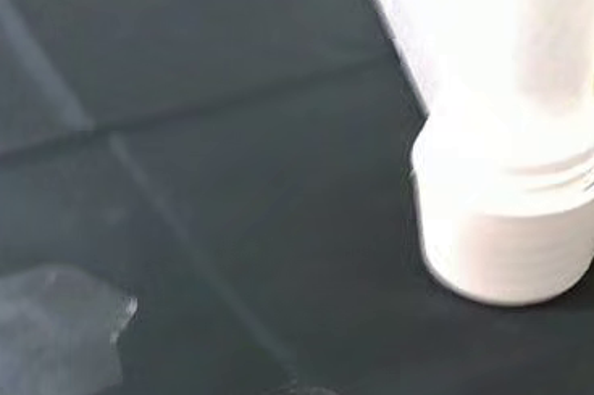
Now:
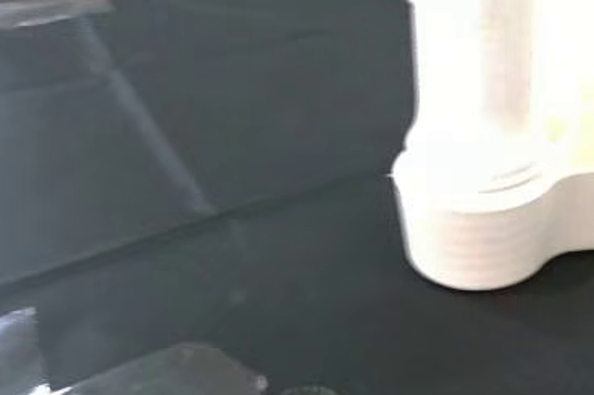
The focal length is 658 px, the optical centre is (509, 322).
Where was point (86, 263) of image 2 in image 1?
out of view
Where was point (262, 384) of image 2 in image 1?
[133, 308]
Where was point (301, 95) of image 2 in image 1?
[197, 3]
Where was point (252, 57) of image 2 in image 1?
out of view
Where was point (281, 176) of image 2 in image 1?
[169, 89]
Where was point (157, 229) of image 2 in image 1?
[22, 143]
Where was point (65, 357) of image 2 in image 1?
out of view
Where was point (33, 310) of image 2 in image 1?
out of view
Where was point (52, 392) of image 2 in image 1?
out of view
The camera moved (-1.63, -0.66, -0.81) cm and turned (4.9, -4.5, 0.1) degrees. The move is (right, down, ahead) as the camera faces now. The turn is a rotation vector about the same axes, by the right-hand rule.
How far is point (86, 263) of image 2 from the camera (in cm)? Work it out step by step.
Match in image 1: out of view, so can't triangulate
Estimated depth ≈ 24.6 cm
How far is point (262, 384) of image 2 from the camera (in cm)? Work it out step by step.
Match in image 1: (133, 308)
Lens distortion: small
Without the rotation = (133, 308) rotated by (-4.9, 4.5, -0.1) degrees = (198, 364)
Disparity in x = 198 - 262 = -64 px
Pixels from centre = 198 - 509 = -311 px
Depth = (focal length × move right - pixels from centre × move ahead) / disparity = (658 × (-1.63) - (-311) × (-0.81)) / (-64) = (-1072.54 - 251.91) / (-64) = -1324.45 / (-64) = 20.7 cm
